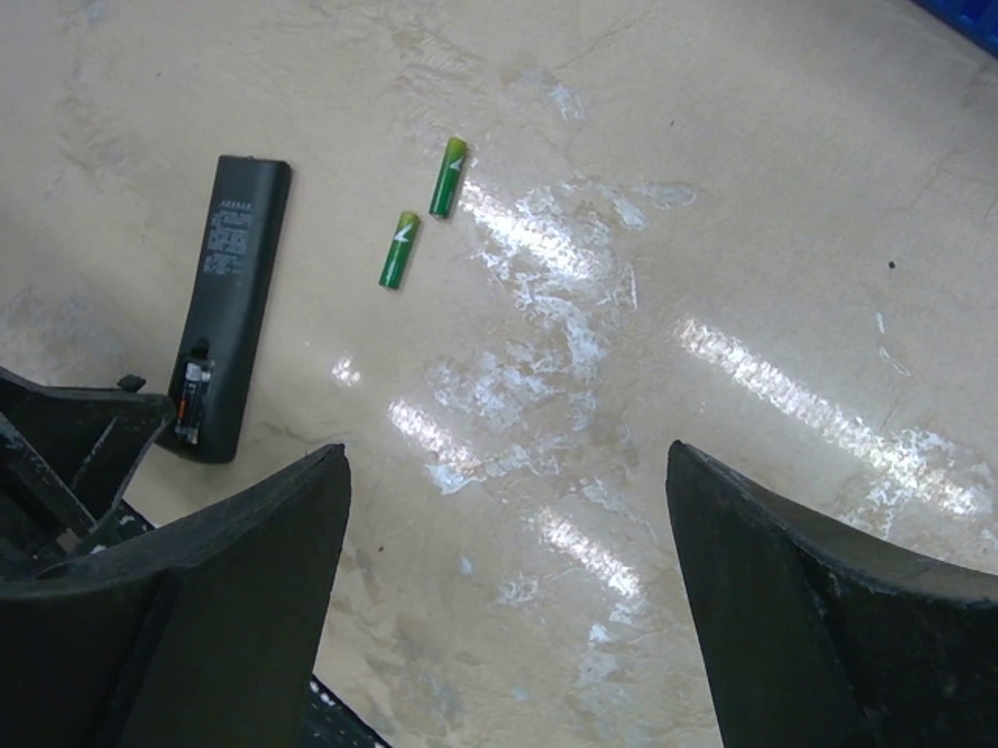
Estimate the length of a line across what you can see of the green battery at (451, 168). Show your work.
Actual span ≈ 4.4 cm
Endpoints: (438, 216), (459, 139)
Span in pixels = √((459 − 438)² + (216 − 139)²) = 80 px
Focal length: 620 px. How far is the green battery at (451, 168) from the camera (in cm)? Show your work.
Distance from the camera = focal length × actual span / span in pixels = 620 × 4.4 / 80 = 34.1 cm
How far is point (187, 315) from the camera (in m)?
0.364
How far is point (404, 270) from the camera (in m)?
0.345
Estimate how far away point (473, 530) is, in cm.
32.8
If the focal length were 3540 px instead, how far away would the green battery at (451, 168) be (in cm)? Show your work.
Distance from the camera = focal length × actual span / span in pixels = 3540 × 4.4 / 80 = 194.7 cm
